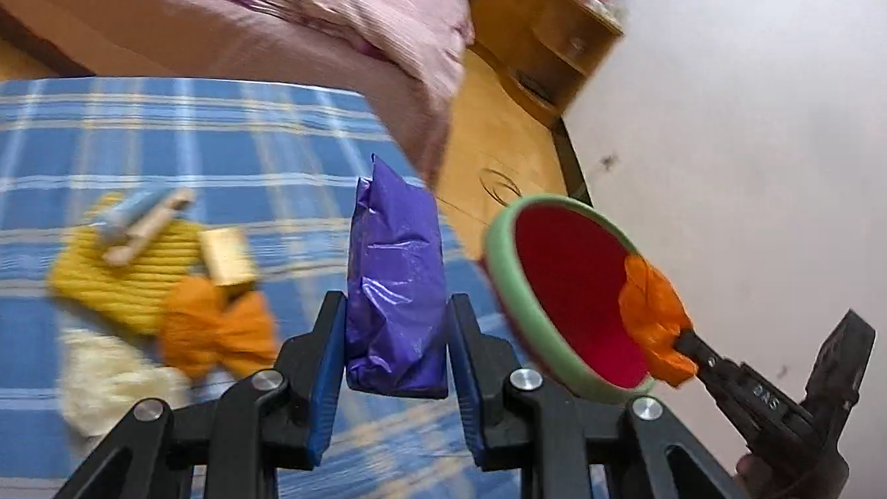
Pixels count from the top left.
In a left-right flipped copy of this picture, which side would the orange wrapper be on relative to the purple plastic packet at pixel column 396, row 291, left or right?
Right

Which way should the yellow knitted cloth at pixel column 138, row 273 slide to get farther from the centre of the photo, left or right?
Left

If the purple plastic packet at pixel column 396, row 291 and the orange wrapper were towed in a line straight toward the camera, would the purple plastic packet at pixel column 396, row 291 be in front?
Yes

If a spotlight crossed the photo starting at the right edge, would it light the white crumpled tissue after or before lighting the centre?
After

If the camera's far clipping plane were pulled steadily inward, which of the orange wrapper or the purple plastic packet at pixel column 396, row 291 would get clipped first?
The orange wrapper

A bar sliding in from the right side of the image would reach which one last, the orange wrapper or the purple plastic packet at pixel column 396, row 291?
The orange wrapper

